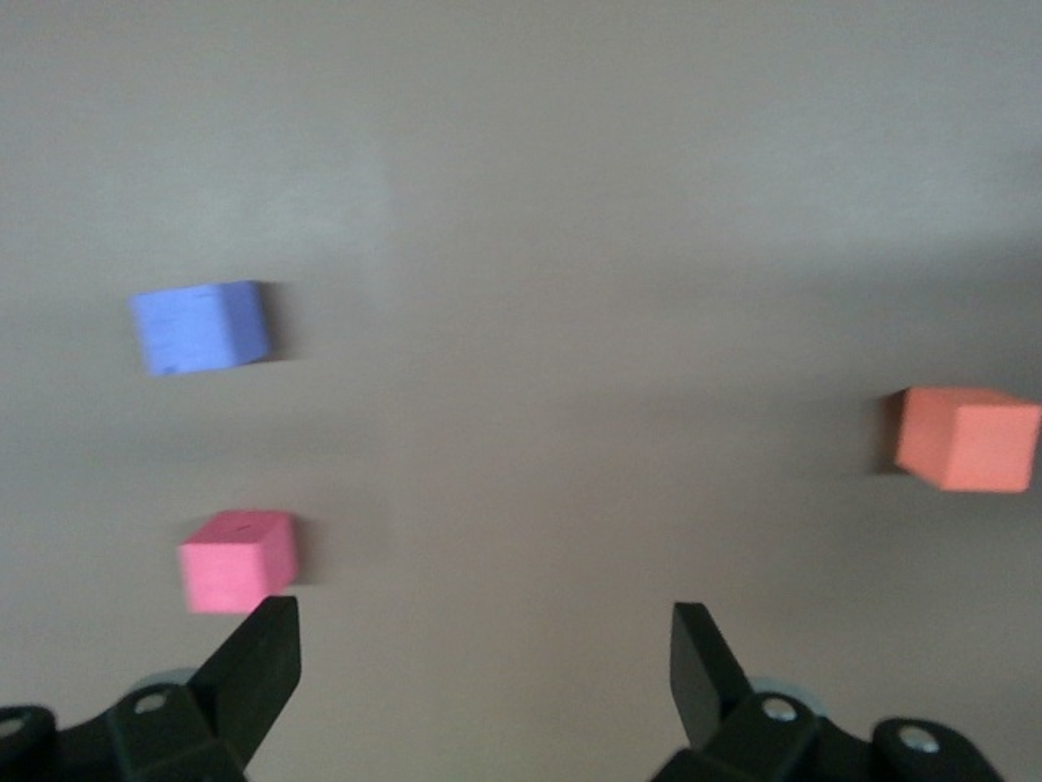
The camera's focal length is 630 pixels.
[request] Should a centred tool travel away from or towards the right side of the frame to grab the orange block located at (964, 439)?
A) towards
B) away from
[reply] A
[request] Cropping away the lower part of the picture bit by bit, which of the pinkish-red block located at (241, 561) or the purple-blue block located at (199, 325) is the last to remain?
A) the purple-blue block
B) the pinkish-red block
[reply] A
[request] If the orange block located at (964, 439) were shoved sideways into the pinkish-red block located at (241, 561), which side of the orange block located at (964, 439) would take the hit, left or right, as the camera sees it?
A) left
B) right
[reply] A
